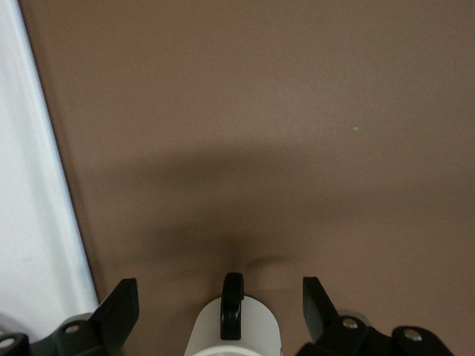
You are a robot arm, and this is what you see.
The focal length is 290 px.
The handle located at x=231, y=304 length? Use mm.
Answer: Tip to tip, the handle located at x=231, y=304 measures about 58mm.
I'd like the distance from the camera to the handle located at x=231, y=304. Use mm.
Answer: From the lens, the handle located at x=231, y=304 is about 237mm away.
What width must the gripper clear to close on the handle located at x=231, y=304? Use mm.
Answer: The physical width of the handle located at x=231, y=304 comes out to 17mm.
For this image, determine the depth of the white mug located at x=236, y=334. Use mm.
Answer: The white mug located at x=236, y=334 has a depth from the camera of 232mm.
